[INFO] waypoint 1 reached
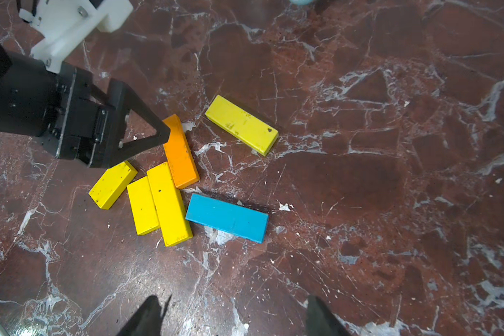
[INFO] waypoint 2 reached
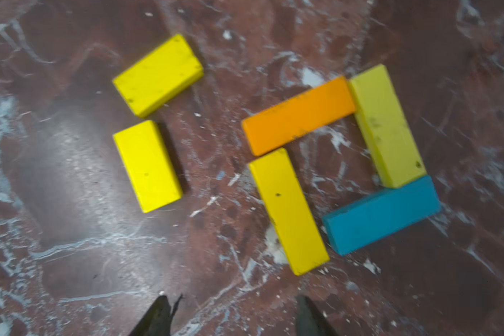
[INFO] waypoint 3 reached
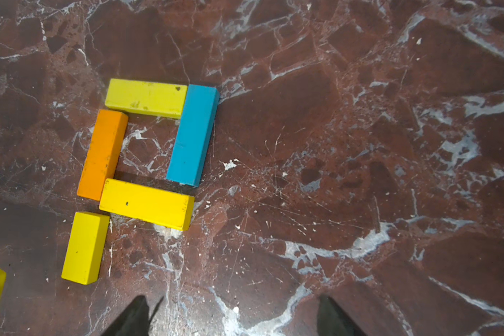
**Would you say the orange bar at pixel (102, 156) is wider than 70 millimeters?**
no

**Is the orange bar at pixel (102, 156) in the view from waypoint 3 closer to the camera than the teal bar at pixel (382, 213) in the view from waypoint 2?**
no

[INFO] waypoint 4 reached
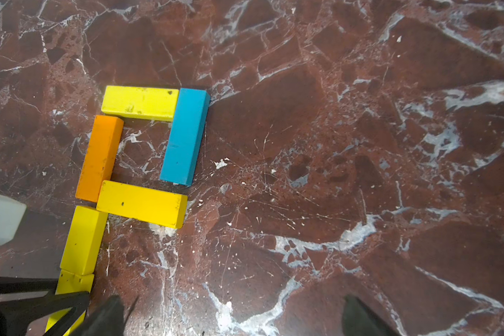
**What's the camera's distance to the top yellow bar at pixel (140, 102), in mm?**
approximately 260 millimeters

